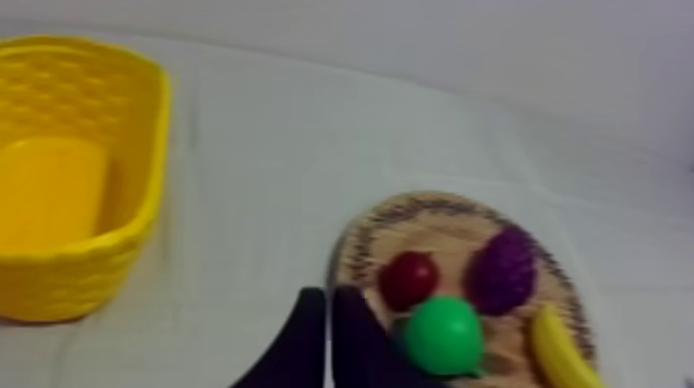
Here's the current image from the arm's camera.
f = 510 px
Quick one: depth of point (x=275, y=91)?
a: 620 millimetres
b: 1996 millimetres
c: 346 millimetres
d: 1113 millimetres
a: 620 millimetres

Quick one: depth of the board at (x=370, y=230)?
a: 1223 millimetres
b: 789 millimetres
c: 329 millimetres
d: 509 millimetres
d: 509 millimetres

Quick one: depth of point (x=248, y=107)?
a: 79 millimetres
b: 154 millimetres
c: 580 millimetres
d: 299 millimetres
c: 580 millimetres

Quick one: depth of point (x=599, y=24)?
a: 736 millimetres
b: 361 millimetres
a: 736 millimetres

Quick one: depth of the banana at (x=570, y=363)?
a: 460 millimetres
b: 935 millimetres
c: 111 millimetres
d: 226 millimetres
a: 460 millimetres

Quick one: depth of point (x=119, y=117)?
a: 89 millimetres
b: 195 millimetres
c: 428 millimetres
c: 428 millimetres

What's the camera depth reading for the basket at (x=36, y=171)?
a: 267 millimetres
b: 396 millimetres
b: 396 millimetres

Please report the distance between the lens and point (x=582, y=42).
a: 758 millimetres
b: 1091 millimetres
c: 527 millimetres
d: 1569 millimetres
a: 758 millimetres

